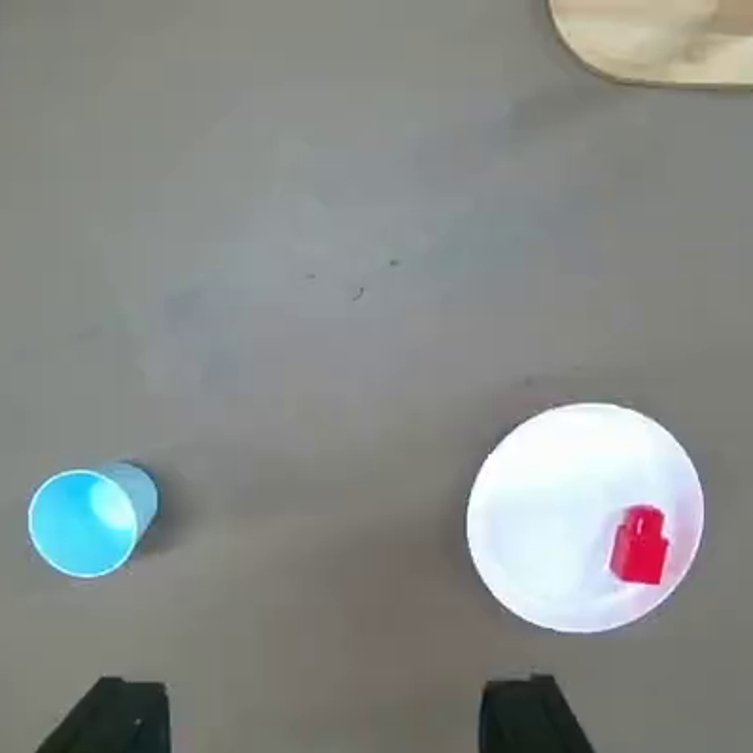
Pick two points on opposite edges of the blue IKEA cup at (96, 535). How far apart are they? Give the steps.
Physical size ≈ 8.1 cm
Edges: (86, 469), (103, 573)
Size in pixels = √((103 − 86)² + (573 − 469)²) = 105 px
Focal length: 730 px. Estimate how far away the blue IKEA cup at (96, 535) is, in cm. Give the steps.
Depth = focal length × physical size / size in pixels = 730 × 8.1 / 105 = 56.3 cm
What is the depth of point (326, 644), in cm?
60.6
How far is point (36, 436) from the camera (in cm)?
57.4
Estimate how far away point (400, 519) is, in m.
0.586
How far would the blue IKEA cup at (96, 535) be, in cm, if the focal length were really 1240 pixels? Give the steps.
Depth = focal length × physical size / size in pixels = 1240 × 8.1 / 105 = 95.7 cm
